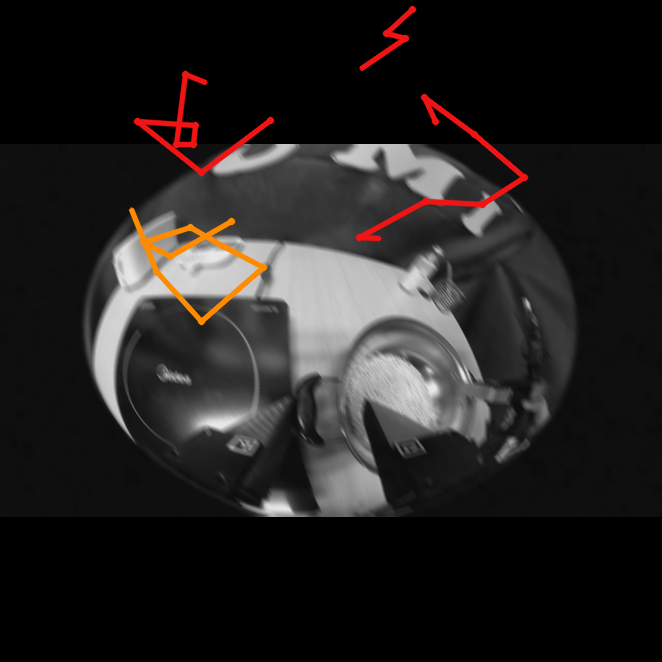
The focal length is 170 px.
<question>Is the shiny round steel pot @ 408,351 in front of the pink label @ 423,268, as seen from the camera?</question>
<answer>yes</answer>
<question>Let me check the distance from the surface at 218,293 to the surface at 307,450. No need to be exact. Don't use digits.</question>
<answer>three hundred one millimetres</answer>
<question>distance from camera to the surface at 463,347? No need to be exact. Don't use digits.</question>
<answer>four hundred eight millimetres</answer>
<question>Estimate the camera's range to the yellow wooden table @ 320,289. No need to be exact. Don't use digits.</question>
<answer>three hundred twenty-two millimetres</answer>
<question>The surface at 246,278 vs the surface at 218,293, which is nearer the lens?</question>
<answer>the surface at 218,293</answer>
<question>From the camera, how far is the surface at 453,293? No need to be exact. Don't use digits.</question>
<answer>four hundred seven millimetres</answer>
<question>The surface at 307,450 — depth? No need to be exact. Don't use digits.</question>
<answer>one hundred forty-nine millimetres</answer>
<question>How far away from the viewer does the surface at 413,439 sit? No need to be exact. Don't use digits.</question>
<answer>seventy millimetres</answer>
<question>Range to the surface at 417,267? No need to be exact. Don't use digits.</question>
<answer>three hundred seventy millimetres</answer>
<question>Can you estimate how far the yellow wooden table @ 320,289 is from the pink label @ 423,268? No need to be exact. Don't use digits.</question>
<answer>two hundred eighty-six millimetres</answer>
